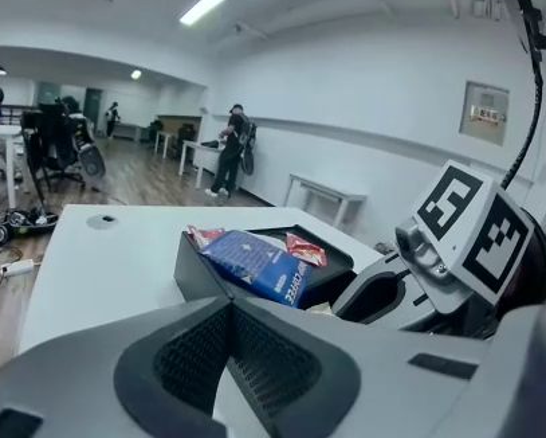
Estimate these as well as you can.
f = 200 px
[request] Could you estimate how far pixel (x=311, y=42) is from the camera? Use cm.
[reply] 248.3 cm.
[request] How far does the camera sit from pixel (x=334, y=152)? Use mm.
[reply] 2644 mm.
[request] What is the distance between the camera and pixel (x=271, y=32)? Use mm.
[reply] 2854 mm.
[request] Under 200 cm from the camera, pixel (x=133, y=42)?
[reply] No.
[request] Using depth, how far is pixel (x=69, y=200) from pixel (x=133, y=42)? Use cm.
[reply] 338.4 cm.
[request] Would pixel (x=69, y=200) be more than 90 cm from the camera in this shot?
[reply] Yes.
